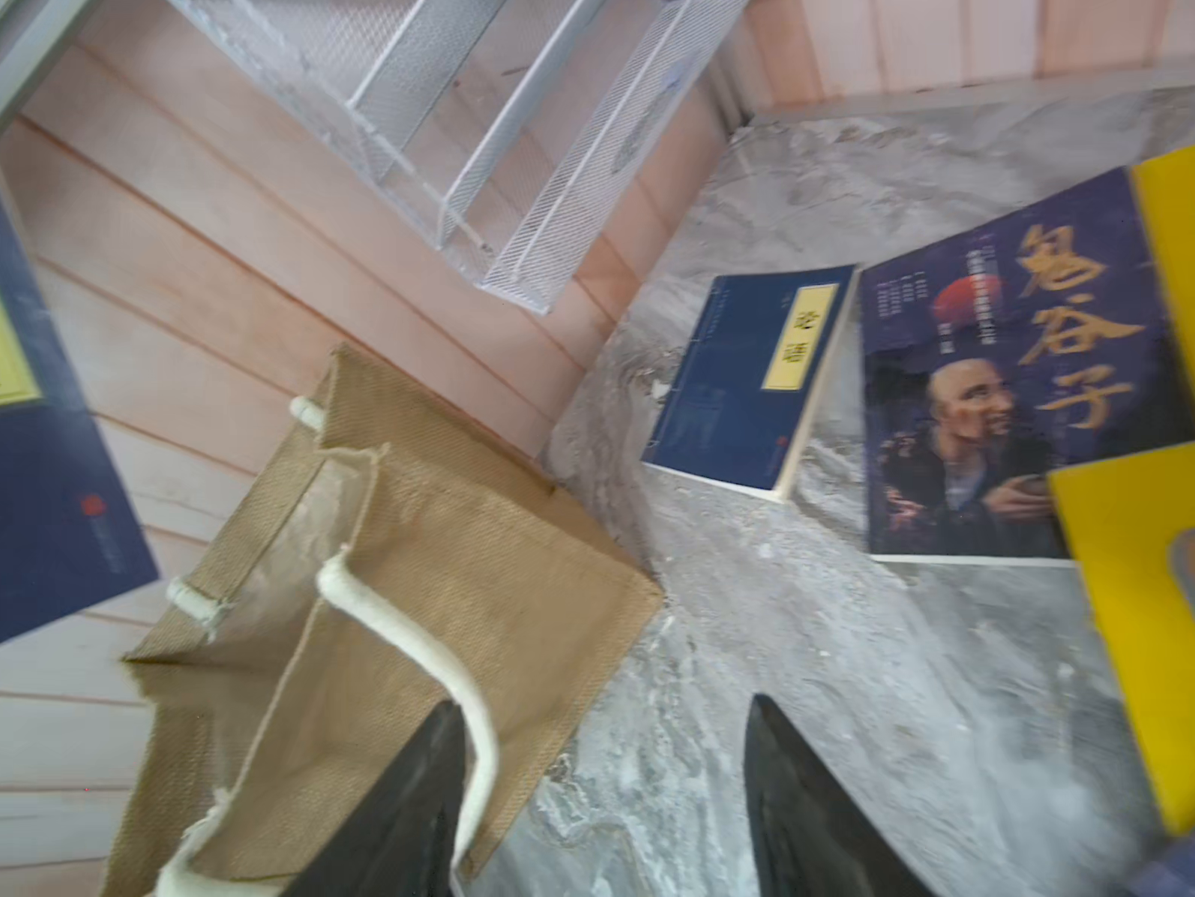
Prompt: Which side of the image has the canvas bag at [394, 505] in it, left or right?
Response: left

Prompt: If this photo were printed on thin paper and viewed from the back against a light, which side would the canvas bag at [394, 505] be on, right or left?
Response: right

